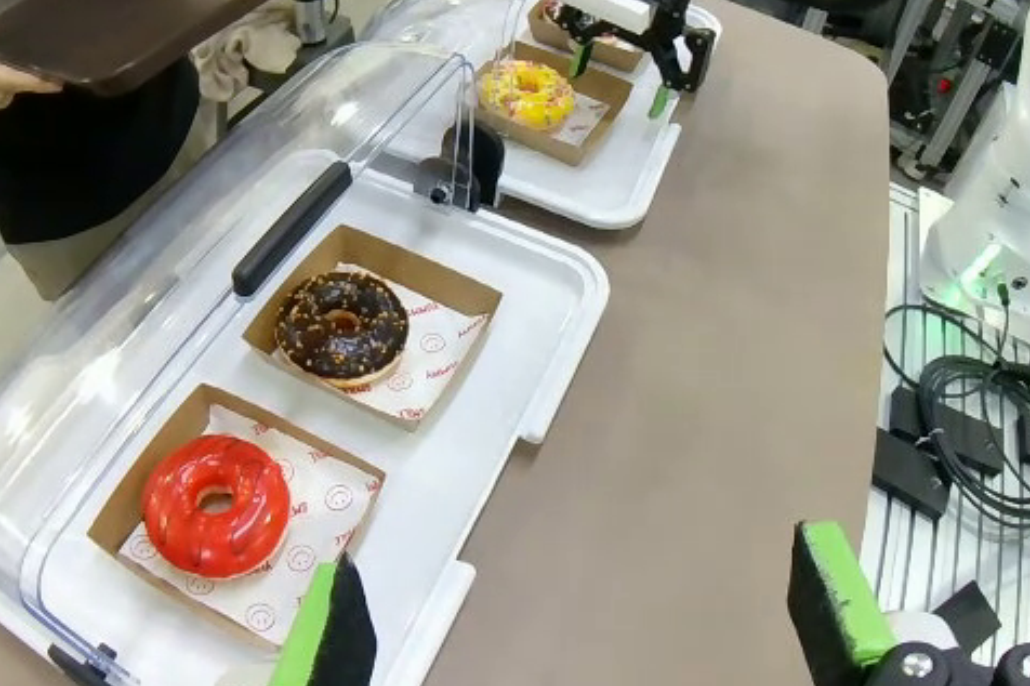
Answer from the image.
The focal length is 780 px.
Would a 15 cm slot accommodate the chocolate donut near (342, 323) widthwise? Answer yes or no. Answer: Yes
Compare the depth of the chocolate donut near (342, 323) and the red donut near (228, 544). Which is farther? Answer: chocolate donut
